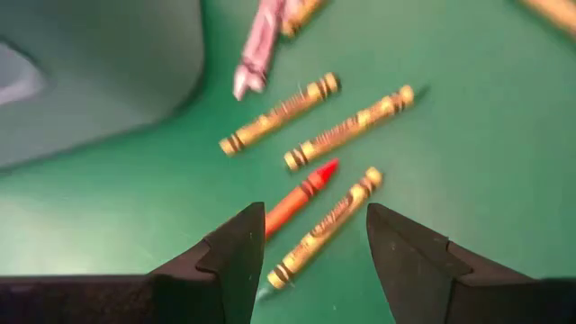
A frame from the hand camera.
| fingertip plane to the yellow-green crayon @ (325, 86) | 78 mm |
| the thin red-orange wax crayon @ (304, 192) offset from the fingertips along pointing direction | 44 mm |
